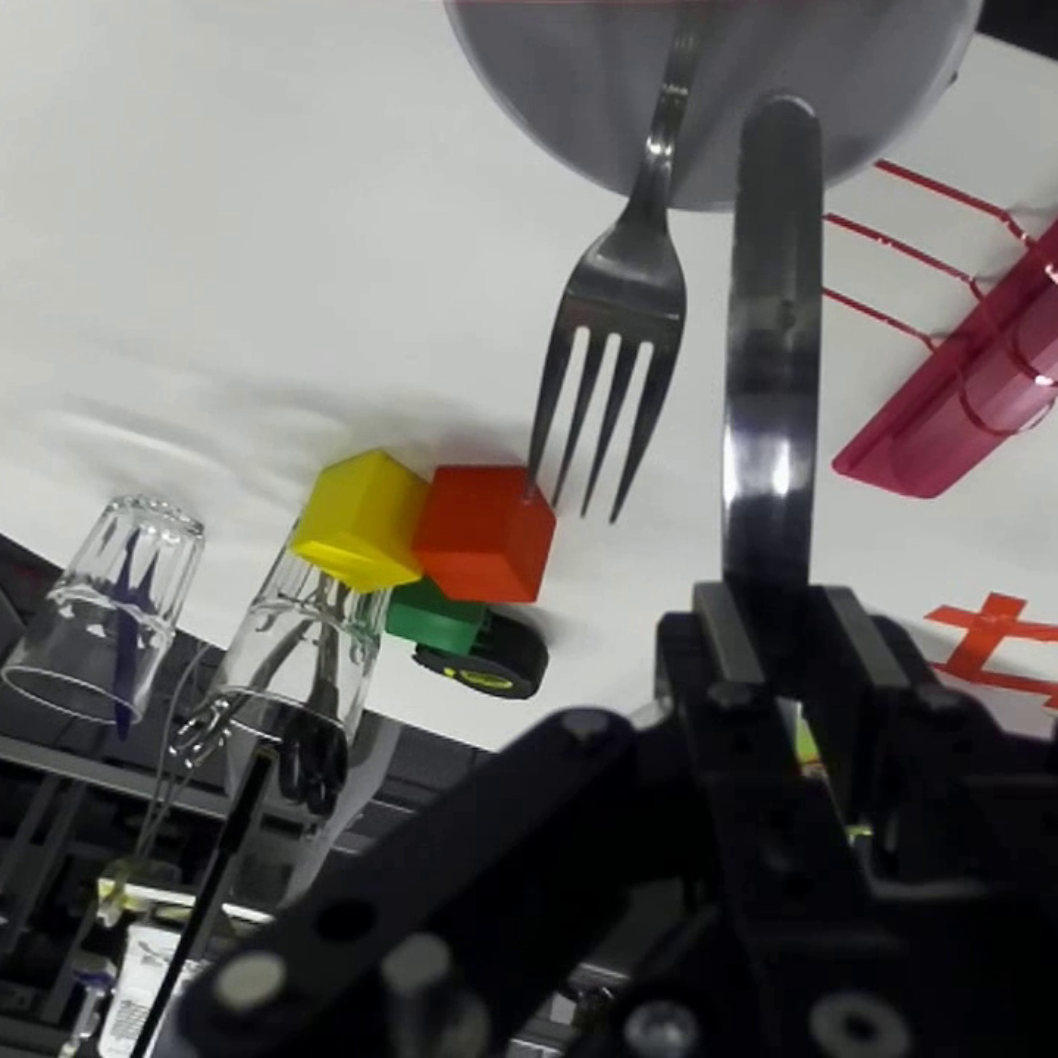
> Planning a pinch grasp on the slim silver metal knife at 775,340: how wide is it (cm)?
1.5 centimeters
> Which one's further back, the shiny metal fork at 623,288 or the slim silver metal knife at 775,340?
The shiny metal fork
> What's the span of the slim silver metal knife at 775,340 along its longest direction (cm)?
7.9 centimeters
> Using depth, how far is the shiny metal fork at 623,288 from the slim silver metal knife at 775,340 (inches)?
1.8 inches
